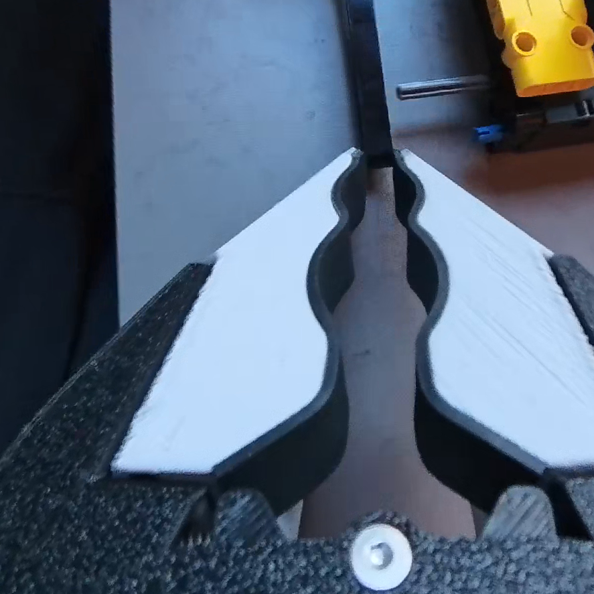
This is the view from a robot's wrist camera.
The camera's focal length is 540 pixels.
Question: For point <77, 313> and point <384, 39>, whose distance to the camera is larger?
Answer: point <77, 313>

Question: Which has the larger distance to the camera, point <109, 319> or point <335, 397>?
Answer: point <109, 319>

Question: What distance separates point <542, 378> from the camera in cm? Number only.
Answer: 7.3

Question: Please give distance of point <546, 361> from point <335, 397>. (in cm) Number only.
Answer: 3.0

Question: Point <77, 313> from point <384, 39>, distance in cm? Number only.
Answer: 17.9

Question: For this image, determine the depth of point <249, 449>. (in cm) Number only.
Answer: 7.0

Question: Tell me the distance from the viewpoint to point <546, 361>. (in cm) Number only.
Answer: 7.4

